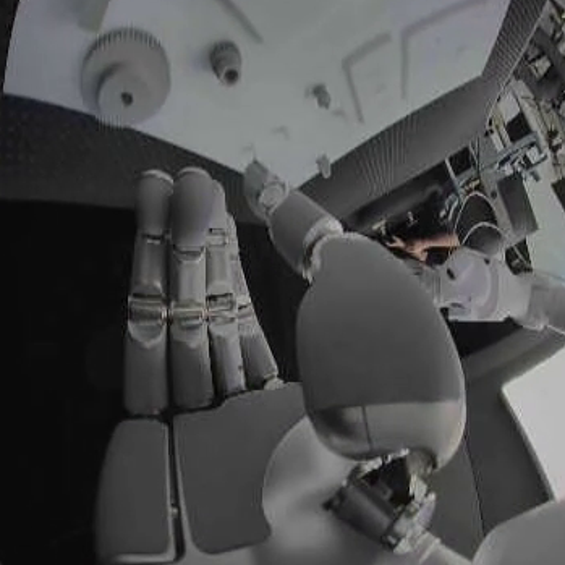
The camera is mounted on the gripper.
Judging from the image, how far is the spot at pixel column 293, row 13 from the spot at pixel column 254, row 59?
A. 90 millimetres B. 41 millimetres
B.
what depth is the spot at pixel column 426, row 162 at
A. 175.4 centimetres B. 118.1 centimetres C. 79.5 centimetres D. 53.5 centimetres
D.
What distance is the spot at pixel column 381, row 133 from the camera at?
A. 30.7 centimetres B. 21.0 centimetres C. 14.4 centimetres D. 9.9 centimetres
A.
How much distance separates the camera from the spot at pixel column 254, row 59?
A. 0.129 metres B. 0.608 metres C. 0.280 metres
A.
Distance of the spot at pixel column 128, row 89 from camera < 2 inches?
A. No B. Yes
A.
